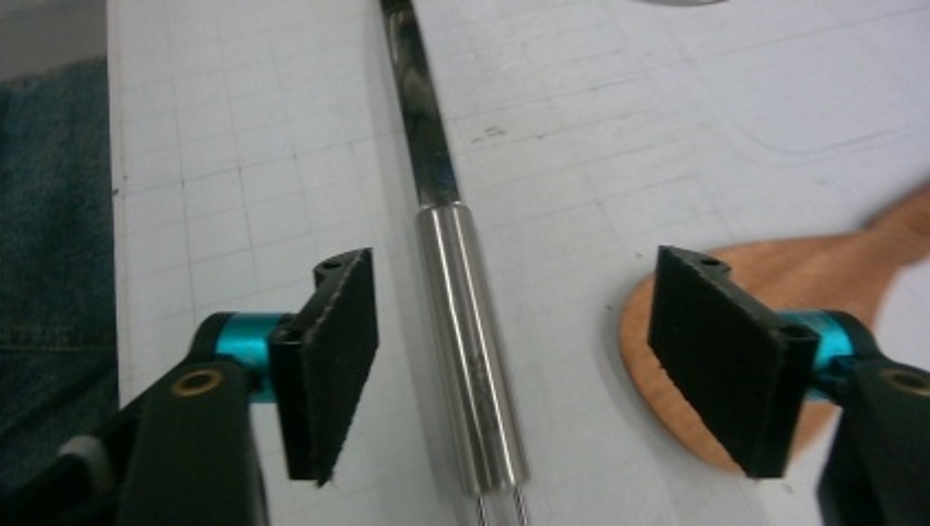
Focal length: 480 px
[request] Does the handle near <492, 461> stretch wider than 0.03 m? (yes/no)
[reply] No.
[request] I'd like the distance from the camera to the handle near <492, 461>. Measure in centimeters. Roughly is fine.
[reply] 15
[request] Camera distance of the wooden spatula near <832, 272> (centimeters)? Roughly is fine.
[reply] 19
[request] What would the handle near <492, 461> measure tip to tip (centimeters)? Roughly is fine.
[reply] 10
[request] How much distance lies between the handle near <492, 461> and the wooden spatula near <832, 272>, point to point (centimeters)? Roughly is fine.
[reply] 15
